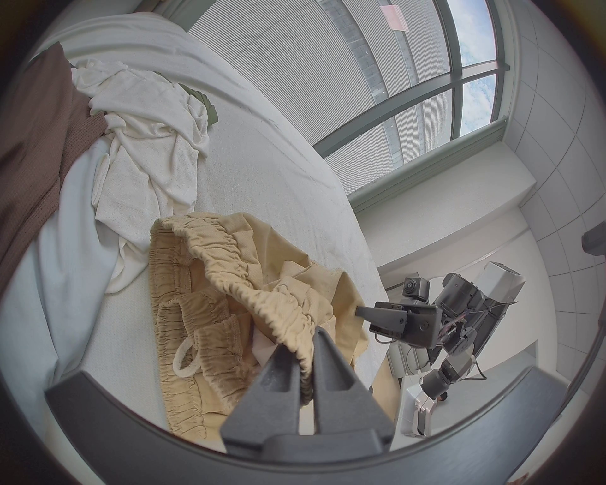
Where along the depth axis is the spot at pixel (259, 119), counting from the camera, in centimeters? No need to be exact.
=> 47
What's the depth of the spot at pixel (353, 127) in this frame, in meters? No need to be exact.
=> 1.20
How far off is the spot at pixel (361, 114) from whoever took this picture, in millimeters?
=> 1153
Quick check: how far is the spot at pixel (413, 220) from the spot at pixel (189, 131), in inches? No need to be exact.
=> 88
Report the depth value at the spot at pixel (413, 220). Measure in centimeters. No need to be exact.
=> 179
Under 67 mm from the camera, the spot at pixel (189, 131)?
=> No.
